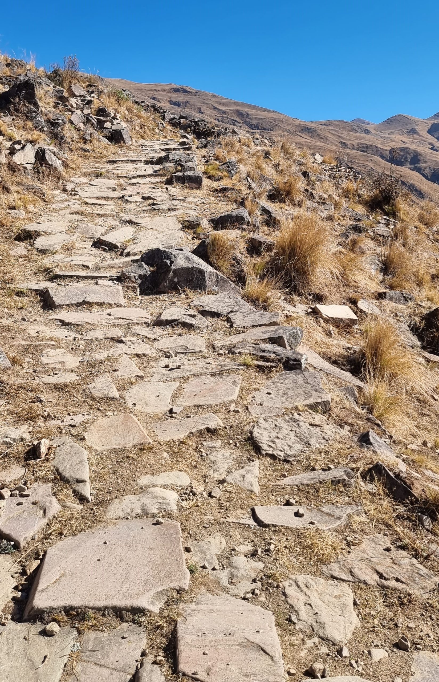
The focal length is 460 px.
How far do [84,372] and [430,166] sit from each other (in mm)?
85977

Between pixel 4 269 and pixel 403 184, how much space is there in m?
10.3

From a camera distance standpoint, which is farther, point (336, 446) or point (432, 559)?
point (336, 446)

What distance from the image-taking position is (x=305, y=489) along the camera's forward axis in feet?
7.01

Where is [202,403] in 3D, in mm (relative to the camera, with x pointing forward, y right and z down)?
(2695, -97, 364)

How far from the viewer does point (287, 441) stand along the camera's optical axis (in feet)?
8.04

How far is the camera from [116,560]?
1611 millimetres

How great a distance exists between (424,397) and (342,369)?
68 cm

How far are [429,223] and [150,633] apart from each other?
973 cm

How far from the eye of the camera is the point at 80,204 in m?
6.48

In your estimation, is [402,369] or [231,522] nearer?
[231,522]

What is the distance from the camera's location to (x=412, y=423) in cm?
316

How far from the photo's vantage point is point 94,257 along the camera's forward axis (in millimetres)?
4898

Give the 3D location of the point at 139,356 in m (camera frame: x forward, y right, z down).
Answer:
(3.17, -0.55, 0.11)

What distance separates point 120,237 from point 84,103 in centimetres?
793

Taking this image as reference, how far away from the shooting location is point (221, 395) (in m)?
2.78

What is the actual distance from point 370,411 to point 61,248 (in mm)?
3634

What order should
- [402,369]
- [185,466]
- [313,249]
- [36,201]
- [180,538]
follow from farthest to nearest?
[36,201]
[313,249]
[402,369]
[185,466]
[180,538]

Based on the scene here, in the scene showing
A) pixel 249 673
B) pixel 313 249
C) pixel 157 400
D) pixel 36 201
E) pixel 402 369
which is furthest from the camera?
pixel 36 201

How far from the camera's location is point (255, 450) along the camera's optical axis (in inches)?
93.6

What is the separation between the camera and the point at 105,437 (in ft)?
7.53

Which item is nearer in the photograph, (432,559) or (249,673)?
(249,673)

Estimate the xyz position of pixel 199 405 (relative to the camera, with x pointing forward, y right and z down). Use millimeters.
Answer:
(2678, -114, 372)
